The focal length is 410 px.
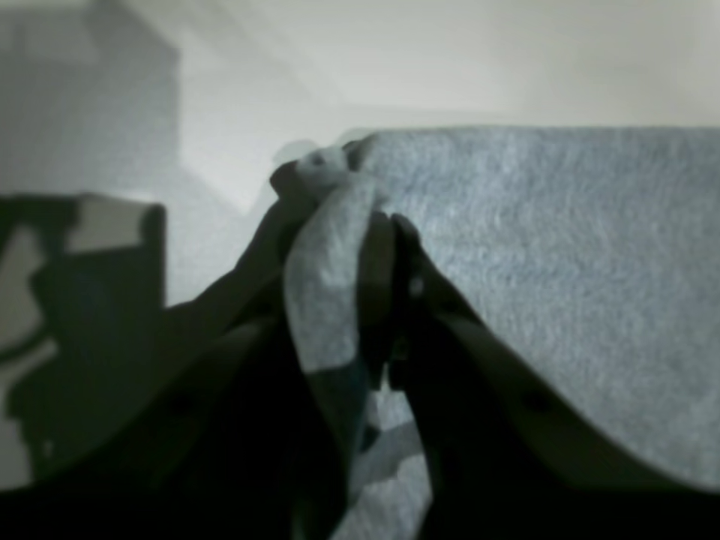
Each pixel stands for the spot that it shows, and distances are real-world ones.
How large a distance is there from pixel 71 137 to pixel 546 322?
0.156 metres

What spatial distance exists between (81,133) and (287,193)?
57mm

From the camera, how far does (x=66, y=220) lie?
11.0 centimetres

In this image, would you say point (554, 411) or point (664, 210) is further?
point (664, 210)

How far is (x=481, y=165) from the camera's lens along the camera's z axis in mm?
133

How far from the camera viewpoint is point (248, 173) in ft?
0.408

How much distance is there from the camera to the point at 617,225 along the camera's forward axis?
15.3 cm

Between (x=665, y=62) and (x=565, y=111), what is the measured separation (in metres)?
0.057

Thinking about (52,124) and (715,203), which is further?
(715,203)

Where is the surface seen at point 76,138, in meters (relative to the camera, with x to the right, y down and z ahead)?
(-0.077, -0.036, 0.109)

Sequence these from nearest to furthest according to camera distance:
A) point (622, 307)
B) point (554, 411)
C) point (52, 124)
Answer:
point (554, 411), point (52, 124), point (622, 307)

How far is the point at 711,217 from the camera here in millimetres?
165

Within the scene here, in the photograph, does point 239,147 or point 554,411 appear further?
point 239,147

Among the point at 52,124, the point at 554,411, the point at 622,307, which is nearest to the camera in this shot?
the point at 554,411

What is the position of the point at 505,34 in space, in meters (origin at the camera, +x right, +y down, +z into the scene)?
(0.052, -0.083, 0.145)

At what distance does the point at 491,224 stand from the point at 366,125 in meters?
0.053

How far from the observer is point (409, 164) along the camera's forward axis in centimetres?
12.6

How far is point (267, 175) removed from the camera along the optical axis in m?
0.126

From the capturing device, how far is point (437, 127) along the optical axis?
0.451 ft

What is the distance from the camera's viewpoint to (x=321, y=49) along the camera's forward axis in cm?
12.7

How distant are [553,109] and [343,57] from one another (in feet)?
0.268

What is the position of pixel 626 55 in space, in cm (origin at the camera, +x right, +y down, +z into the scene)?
(10.5, -8.4, 16.1)
